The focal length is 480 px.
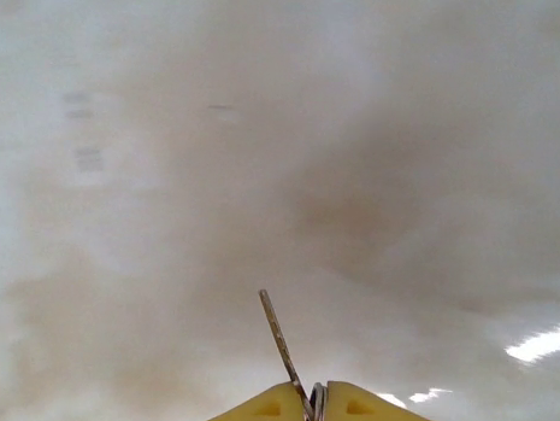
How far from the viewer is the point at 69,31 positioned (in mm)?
127

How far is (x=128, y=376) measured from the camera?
0.132 metres

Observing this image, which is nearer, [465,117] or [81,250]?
[465,117]

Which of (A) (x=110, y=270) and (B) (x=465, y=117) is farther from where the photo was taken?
(A) (x=110, y=270)

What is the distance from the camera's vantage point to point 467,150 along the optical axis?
107 mm

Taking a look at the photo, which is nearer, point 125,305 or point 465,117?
point 465,117

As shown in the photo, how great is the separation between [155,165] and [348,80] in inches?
2.10

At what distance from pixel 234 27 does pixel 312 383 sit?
0.298ft

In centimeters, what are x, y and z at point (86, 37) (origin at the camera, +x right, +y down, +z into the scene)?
(-5.0, -4.4, 12.6)

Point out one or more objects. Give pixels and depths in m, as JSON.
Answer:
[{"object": "key", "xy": [281, 341], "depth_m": 0.121}]

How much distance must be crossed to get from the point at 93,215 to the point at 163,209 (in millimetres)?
21

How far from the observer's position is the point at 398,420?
0.073 metres

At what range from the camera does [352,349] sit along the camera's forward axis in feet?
0.384

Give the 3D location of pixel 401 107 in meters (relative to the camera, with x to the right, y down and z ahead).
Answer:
(0.028, -0.024, 0.109)

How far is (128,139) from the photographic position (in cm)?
12.6

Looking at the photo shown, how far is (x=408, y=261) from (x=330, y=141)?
0.034 meters

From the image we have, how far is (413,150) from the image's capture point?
0.109 m

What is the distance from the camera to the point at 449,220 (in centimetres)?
10.9
